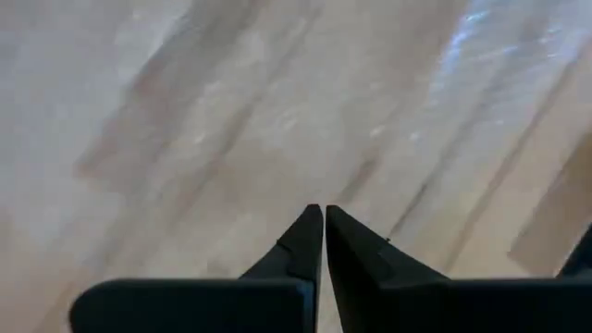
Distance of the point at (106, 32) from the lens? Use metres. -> 0.157 metres.
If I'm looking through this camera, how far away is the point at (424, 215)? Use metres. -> 0.201 metres.
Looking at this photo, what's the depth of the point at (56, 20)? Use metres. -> 0.153 metres.
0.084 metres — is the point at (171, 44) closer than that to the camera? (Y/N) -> N.
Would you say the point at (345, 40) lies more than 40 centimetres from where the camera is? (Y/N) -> N.
